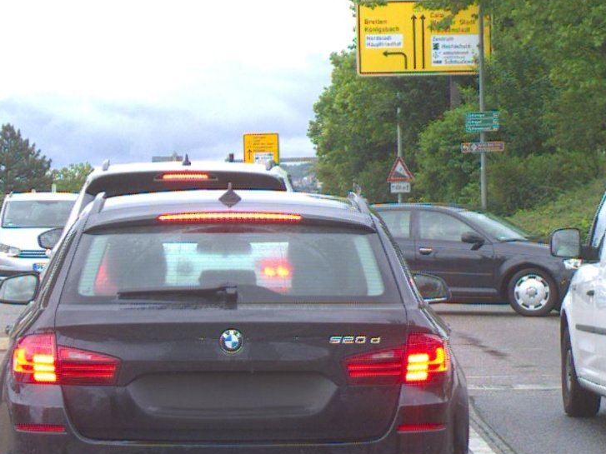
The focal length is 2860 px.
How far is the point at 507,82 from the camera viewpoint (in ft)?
216

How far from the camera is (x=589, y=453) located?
54.3ft

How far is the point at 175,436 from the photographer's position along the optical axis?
10.2 m

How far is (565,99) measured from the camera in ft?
230

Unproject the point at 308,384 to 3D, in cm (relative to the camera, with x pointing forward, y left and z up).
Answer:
(1026, -2, -56)

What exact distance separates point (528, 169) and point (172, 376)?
56.3 metres

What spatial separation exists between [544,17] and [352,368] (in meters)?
52.0

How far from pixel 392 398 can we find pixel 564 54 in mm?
60721

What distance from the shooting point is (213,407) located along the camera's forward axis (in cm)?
1022

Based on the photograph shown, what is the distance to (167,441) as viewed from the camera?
33.7 feet

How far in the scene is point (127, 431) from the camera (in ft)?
33.6

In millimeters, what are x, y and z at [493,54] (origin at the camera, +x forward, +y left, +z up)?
(75570, -5046, 4527)

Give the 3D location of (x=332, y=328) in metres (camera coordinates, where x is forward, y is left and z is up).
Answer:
(10.26, -0.11, -0.36)

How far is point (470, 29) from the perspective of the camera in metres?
75.6

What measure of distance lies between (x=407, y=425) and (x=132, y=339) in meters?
1.03

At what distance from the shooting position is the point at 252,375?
997 centimetres

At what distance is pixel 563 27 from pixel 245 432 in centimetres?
5114
